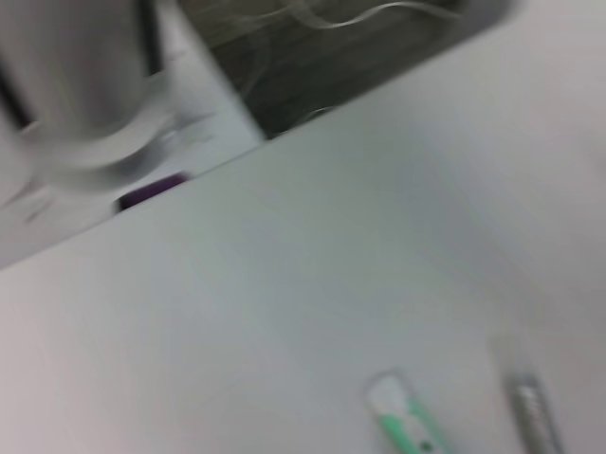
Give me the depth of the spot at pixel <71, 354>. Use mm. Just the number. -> 233
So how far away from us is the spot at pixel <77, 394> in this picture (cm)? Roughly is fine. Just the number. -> 23
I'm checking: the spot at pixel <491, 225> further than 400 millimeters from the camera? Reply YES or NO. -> NO.
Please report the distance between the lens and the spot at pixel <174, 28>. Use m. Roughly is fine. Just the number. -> 0.85
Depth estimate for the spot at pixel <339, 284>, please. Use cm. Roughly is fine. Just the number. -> 26
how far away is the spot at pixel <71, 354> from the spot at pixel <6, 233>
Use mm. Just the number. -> 541
